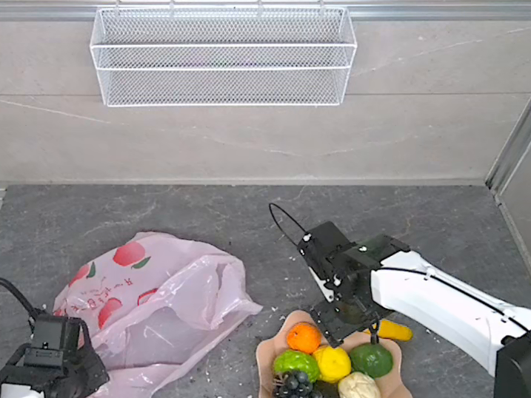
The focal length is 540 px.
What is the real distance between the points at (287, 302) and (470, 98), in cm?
56.5
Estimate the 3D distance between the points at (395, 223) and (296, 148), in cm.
26.9
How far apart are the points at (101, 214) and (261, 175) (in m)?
0.372
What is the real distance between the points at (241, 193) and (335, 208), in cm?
21.3
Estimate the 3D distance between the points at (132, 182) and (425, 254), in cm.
66.0
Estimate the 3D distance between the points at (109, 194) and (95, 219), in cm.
7.2
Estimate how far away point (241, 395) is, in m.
0.916
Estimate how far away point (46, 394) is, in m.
0.623
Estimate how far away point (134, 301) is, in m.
0.918
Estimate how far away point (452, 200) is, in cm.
120.8
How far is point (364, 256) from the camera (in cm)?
66.0
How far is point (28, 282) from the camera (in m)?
1.064
